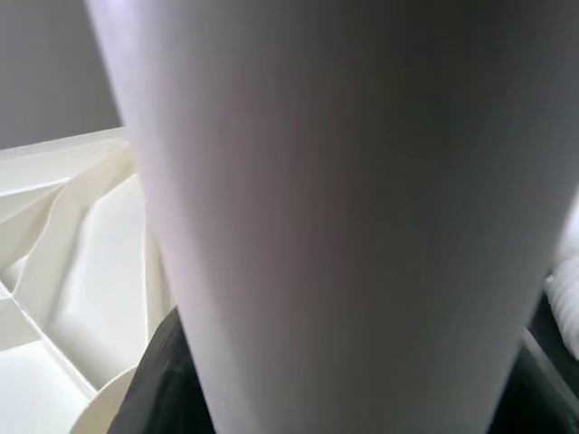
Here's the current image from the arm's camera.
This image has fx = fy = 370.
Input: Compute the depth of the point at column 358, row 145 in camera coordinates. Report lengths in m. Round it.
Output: around 0.04 metres
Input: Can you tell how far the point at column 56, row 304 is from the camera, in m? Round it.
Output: around 0.23 metres
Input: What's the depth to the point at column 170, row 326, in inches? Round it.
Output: around 3 inches
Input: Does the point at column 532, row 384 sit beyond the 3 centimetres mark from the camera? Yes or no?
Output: yes
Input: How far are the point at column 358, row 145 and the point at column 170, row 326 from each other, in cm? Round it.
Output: around 5 centimetres
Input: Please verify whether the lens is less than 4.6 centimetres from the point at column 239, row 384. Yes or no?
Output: no
